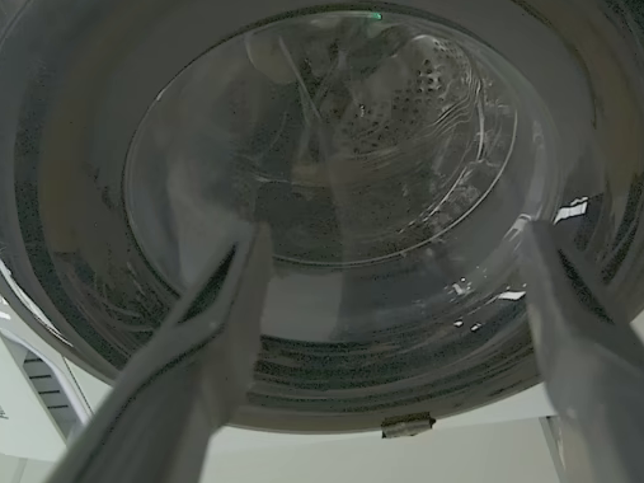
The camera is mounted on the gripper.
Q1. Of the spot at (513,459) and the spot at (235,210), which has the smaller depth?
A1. The spot at (235,210), it seems.

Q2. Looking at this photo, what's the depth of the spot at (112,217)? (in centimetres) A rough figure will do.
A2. That's 42cm.

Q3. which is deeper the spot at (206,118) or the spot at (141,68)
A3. That's the spot at (206,118).

